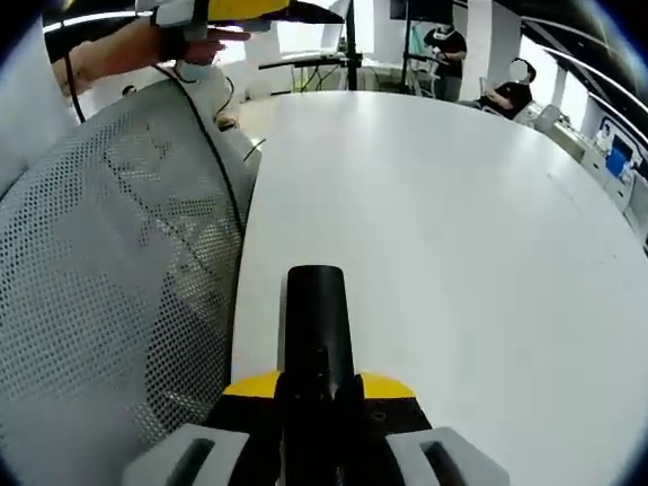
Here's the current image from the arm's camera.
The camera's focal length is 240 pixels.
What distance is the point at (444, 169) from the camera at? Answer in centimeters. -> 28.0
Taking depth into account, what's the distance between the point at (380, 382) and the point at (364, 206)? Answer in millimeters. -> 164
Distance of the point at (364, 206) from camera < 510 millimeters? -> yes
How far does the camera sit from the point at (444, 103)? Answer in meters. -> 0.605
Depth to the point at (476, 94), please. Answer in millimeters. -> 2539
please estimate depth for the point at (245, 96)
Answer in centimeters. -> 316.2
